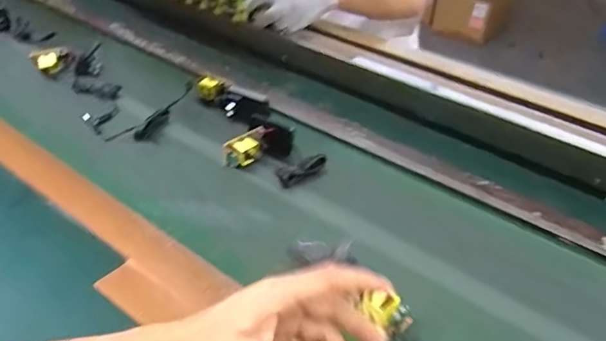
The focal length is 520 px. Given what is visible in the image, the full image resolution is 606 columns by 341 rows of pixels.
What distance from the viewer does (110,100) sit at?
80.4 centimetres

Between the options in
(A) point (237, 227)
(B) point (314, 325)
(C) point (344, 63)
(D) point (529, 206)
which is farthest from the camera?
(C) point (344, 63)

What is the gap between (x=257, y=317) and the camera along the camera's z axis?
0.328m

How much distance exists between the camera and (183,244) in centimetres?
55.3

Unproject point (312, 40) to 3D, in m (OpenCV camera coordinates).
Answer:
(0.018, -0.237, 0.946)

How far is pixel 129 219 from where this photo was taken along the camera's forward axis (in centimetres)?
56.2

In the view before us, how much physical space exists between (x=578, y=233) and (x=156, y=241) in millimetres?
481

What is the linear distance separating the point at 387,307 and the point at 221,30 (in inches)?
28.34

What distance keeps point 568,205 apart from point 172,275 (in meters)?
0.494

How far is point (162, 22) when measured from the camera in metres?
1.123

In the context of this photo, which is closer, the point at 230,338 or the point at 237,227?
the point at 230,338

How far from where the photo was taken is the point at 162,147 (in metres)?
0.706

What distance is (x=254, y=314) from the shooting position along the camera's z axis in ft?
1.079

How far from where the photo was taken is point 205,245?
21.65 inches

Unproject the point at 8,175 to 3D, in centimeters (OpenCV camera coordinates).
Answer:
(-34.2, 0.6, 60.1)

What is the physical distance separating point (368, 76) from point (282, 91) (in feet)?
0.521

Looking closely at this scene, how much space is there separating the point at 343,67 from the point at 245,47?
0.685ft

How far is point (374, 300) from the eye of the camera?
1.582ft

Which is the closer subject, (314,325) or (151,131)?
(314,325)

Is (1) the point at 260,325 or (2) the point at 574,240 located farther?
(2) the point at 574,240

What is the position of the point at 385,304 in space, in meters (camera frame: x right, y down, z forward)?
(0.076, 0.124, 0.476)

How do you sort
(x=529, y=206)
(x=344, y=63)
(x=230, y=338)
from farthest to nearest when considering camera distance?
1. (x=344, y=63)
2. (x=529, y=206)
3. (x=230, y=338)

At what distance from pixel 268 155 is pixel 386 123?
0.646 feet
